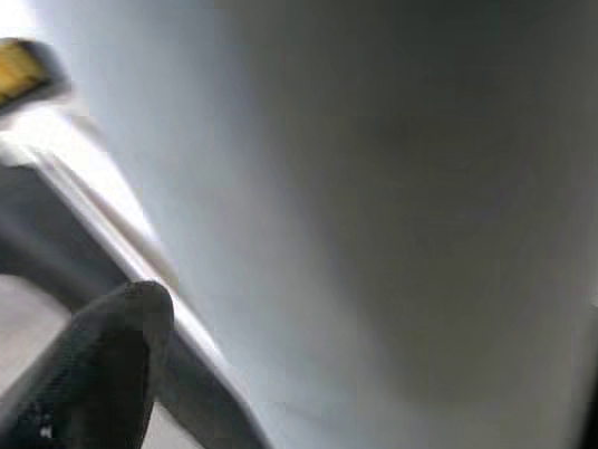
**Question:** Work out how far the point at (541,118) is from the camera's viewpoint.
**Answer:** 38 millimetres

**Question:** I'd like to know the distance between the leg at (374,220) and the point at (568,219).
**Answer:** 18 millimetres

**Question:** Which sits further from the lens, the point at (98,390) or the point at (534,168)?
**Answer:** The point at (98,390)

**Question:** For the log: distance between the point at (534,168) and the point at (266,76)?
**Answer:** 26 millimetres

